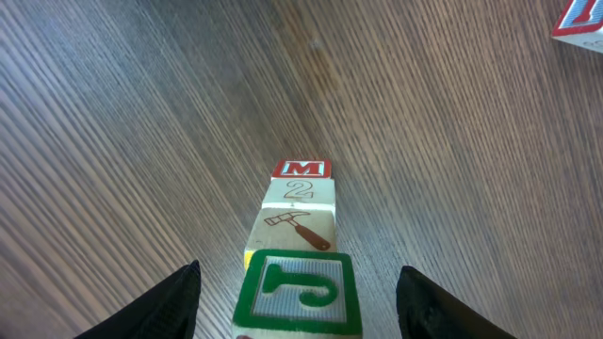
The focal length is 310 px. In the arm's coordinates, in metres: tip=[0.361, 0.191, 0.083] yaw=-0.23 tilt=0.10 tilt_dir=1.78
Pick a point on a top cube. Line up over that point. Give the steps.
Top cube: pixel (292, 169)
Going straight down, the gripper lands at: (306, 175)
Error right in the picture ≈ -0.007 m
Error up in the picture ≈ 0.010 m
Picture right, in the arm's axes = (cos(yaw), sin(yaw)) = (cos(-0.23), sin(-0.23)) = (0.974, -0.228)
Picture up, in the arm's axes = (-sin(yaw), cos(yaw)) = (0.228, 0.974)
Move = error right × picture right + error up × picture up = -0.007 × (0.974, -0.228) + 0.010 × (0.228, 0.974) = (-0.005, 0.011) m
Target = tip + move = (0.361, 0.191) + (-0.005, 0.011) = (0.356, 0.202) m
Distance to move = √((-0.005)² + 0.011²) = 0.012 m
Lined up before the move (within 0.02 m)? 0.012 < 0.02, so yes
